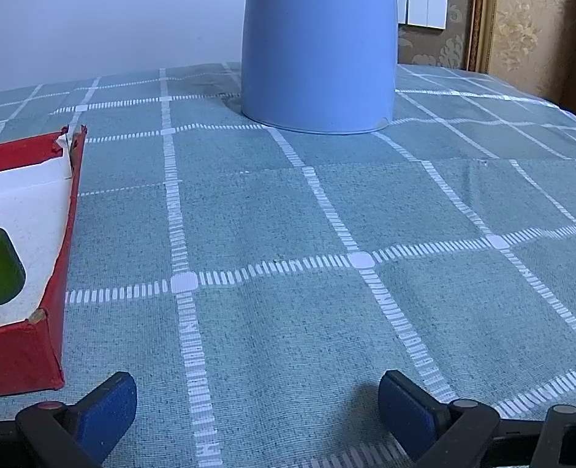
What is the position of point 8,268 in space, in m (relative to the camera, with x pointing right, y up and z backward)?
(-0.128, -0.014, -0.183)

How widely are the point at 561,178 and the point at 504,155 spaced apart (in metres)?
0.06

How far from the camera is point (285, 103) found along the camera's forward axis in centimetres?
38.3

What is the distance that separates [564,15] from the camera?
0.84 m

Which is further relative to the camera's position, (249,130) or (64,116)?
(64,116)

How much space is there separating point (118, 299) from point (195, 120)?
249 mm

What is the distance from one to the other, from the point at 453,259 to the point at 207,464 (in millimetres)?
165

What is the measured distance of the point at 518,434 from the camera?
3.21 inches

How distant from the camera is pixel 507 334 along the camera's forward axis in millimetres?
186

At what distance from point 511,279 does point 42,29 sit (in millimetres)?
1139

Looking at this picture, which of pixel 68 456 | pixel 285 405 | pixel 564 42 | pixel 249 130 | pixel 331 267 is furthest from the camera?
pixel 564 42

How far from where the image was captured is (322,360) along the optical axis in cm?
17.2

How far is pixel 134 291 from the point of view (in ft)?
0.66

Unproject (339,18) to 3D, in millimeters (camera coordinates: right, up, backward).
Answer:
(44, 177, -345)

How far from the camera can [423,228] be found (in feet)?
0.85

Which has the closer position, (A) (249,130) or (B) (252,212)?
(B) (252,212)

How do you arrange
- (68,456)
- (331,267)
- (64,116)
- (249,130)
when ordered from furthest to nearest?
(64,116) > (249,130) > (331,267) > (68,456)

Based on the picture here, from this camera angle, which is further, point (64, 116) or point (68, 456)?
point (64, 116)

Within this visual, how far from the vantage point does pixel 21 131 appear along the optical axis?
39.3 cm

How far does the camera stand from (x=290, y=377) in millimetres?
164

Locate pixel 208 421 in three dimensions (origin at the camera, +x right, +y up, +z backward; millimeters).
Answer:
(-27, -64, -146)

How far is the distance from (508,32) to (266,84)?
0.79 m

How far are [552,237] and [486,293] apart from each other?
9.1 centimetres
